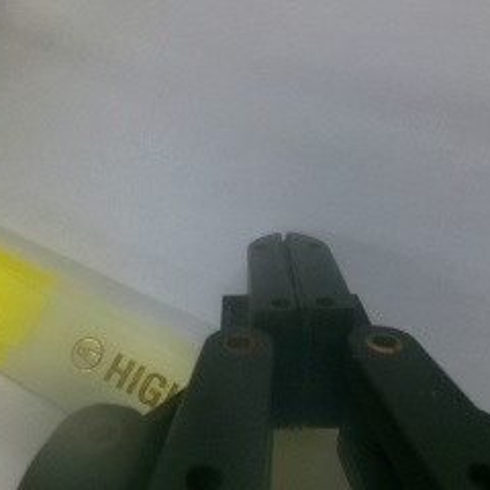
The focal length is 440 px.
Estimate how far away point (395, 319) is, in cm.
10.9
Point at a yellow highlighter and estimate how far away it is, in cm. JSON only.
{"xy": [90, 352], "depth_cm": 9.6}
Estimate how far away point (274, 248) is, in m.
0.095
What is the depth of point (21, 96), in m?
0.145
